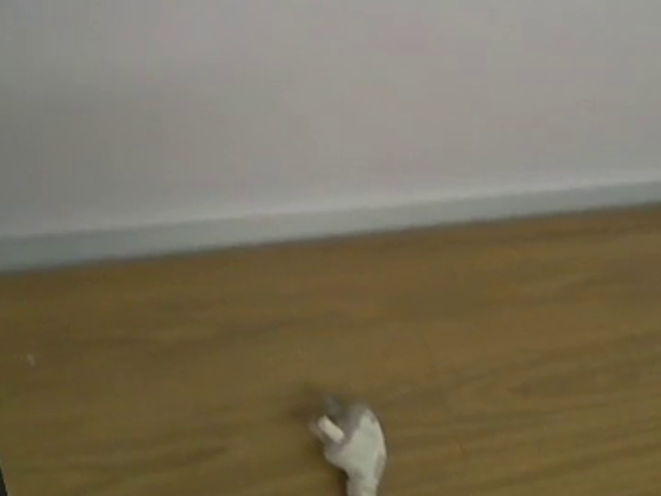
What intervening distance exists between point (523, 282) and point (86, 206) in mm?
291

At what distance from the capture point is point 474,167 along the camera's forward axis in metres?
0.504

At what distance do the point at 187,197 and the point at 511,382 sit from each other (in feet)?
0.767

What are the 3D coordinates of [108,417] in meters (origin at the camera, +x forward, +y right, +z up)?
(0.398, -0.122, -0.093)

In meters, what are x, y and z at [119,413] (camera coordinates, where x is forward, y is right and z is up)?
(0.401, -0.116, -0.091)

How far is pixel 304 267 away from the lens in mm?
476

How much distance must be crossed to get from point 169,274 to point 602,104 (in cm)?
30.3

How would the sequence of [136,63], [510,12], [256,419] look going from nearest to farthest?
1. [136,63]
2. [510,12]
3. [256,419]

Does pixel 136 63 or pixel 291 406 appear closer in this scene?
pixel 136 63

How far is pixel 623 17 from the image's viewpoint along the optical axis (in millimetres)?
408

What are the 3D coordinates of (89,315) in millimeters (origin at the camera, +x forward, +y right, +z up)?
(432, -143, -40)

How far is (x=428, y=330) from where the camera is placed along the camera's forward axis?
1.521ft

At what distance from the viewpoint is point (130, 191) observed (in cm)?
44.2

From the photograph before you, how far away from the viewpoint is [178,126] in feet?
1.322

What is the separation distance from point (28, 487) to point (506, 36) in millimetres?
349

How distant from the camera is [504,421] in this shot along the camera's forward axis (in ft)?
1.430

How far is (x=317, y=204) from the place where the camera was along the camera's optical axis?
50.0 centimetres

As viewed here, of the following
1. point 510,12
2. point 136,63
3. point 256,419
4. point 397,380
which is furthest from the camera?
point 397,380

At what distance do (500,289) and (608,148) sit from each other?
0.137 meters

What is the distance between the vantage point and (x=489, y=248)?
1.675ft

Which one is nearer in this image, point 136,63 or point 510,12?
point 136,63

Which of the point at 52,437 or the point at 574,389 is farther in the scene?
the point at 574,389

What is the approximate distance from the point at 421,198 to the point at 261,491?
235 millimetres
